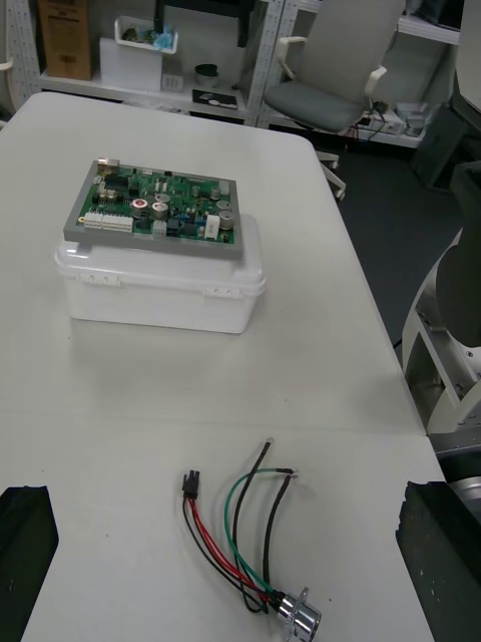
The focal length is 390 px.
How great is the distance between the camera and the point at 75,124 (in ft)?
2.96

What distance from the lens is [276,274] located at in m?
0.67

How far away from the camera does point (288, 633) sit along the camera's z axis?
1.076 ft

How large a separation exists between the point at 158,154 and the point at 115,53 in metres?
1.85

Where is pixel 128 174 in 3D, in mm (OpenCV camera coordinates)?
(-138, -185, 499)

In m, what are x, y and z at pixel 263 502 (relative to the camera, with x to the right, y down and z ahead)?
(0.027, 0.189, 0.404)

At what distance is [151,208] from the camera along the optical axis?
1.530 feet

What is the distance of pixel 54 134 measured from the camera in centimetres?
84.7

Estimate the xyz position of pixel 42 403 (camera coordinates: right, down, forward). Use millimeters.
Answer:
(-215, 93, 432)

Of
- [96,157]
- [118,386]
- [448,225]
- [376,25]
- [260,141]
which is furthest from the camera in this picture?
[448,225]

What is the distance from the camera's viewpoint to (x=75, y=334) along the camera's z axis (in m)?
0.50

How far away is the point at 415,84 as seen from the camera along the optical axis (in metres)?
2.72

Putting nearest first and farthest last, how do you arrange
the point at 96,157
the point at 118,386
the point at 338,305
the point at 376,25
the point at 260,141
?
1. the point at 118,386
2. the point at 338,305
3. the point at 96,157
4. the point at 260,141
5. the point at 376,25

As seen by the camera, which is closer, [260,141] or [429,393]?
[429,393]

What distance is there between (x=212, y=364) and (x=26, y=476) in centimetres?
23.9

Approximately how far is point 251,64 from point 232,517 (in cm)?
268.9

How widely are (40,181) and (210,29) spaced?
2277mm

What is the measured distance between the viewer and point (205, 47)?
2456 millimetres

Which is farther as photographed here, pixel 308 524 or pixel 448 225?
pixel 448 225

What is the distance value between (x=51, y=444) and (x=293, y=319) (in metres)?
0.36

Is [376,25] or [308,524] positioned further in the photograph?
[376,25]

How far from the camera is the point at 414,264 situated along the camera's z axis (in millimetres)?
2064

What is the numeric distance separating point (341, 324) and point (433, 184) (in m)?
2.51
